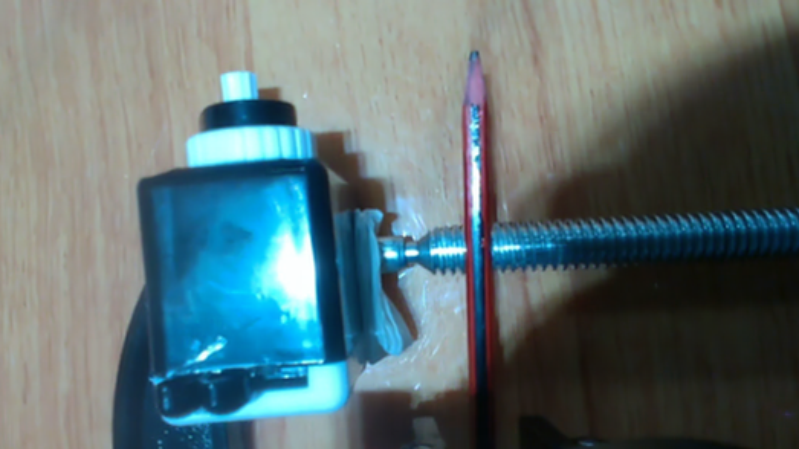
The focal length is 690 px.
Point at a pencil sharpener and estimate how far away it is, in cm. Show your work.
Location: (251, 323)
Edges: (144, 253), (339, 240)
Size in pixels = sqrt((339 - 144)^2 + (253 - 240)^2) = 195 px
Physical size: about 4.4 cm
Depth = focal length * physical size / size in pixels = 690 * 4.4 / 195 = 15.6 cm
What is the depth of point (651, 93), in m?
0.222
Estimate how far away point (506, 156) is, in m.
0.227
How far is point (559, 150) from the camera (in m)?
0.225
